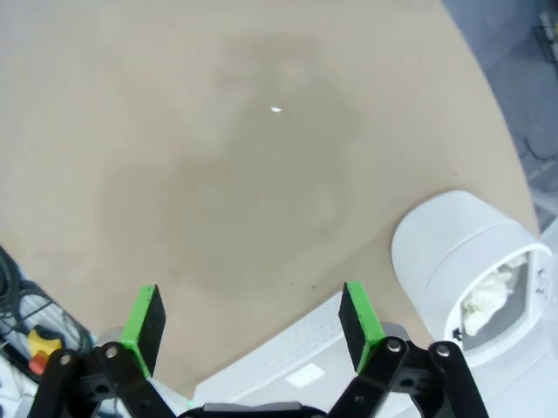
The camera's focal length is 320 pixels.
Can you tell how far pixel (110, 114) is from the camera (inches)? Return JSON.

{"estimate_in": 10.7}

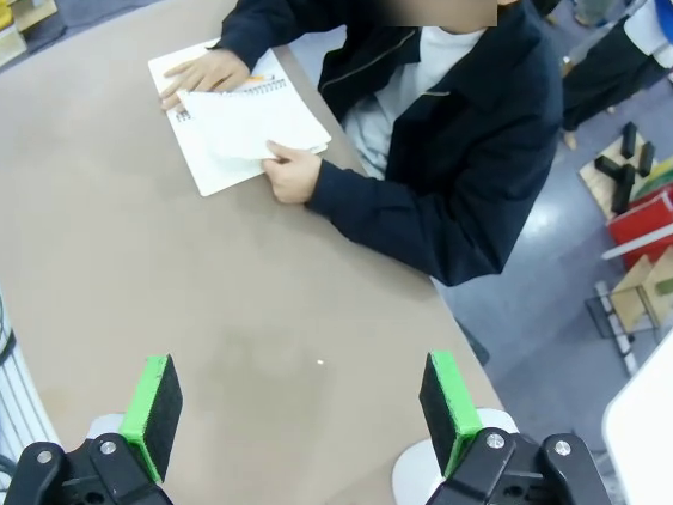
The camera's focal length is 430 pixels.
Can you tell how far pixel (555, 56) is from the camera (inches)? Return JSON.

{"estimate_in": 20.8}

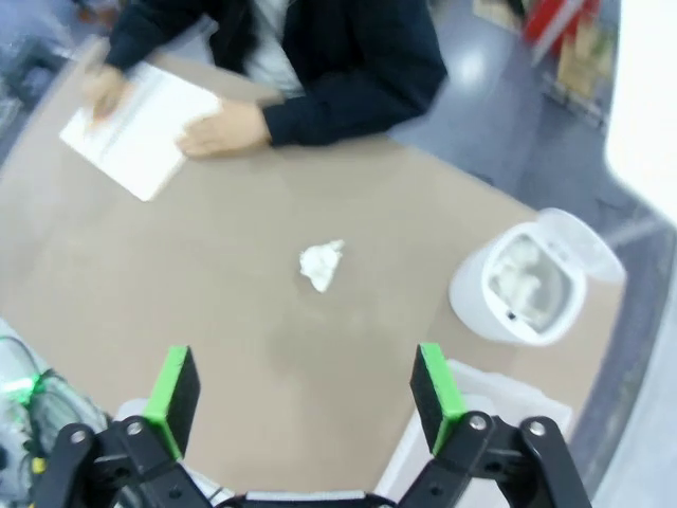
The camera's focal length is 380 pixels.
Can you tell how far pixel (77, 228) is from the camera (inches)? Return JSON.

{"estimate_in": 21.9}

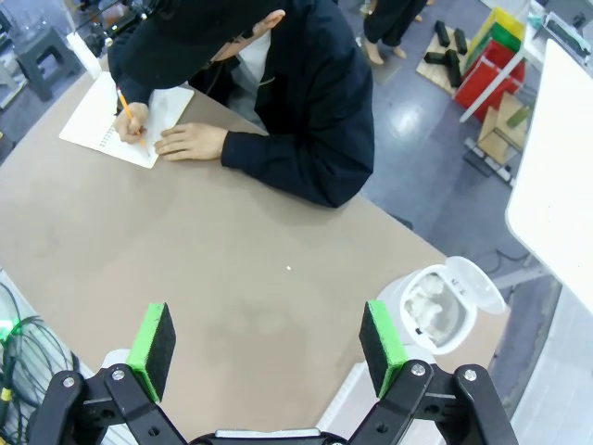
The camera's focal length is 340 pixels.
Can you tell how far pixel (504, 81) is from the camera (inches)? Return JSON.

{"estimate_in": 60.9}

